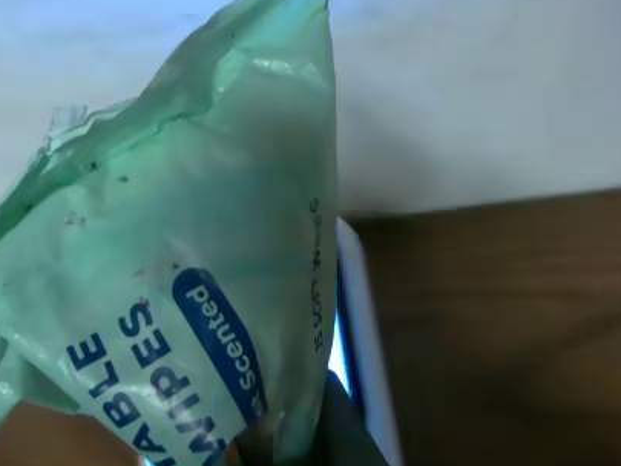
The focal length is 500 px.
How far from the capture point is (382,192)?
27.8 cm

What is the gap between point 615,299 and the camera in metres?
0.257

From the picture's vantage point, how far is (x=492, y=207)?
0.297 m

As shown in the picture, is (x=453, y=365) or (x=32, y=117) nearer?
(x=32, y=117)

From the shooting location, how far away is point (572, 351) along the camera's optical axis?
243 millimetres

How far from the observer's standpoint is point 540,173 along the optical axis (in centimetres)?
27.4

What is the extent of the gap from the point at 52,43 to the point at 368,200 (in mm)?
173

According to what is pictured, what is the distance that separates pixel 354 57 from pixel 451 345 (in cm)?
14.4

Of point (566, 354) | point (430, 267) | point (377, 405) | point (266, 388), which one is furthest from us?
point (430, 267)

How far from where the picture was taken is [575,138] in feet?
0.840

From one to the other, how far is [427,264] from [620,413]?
106 mm

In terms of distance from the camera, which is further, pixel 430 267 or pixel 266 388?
pixel 430 267

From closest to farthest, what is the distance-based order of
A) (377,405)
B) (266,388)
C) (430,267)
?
(266,388) → (377,405) → (430,267)

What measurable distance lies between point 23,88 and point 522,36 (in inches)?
8.21

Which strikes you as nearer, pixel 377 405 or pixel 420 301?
pixel 377 405

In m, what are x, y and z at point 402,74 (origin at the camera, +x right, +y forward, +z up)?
(0.038, 0.217, 0.067)

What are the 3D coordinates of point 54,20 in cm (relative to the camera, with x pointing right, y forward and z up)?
(-9.9, 18.2, 8.2)

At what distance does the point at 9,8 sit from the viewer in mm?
177

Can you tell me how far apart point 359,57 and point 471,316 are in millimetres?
139

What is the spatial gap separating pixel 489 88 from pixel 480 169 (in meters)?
0.052

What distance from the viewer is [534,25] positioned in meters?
0.204

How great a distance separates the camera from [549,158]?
265 mm

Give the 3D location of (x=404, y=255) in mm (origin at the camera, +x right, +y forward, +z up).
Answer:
(51, 286, -13)
